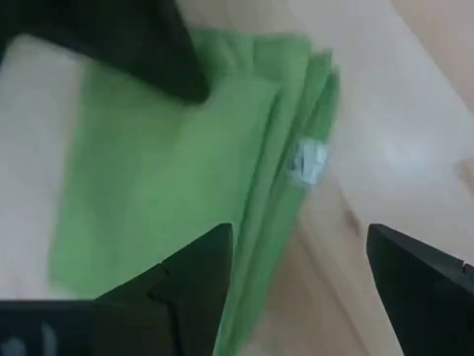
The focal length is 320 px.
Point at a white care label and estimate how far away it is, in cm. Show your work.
Pixel: (306, 167)
Opposite edges: (302, 182), (316, 140)
Size in the image = sqrt((316 - 302)^2 + (182 - 140)^2) = 44 px
Physical size: about 2.3 cm
Distance from the camera = focal length * physical size / size in the image = 320 * 2.3 / 44 = 16.7 cm
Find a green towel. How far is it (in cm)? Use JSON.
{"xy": [180, 167], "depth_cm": 17.1}
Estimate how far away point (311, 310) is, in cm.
15.4
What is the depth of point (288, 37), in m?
0.160
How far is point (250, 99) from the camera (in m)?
0.160
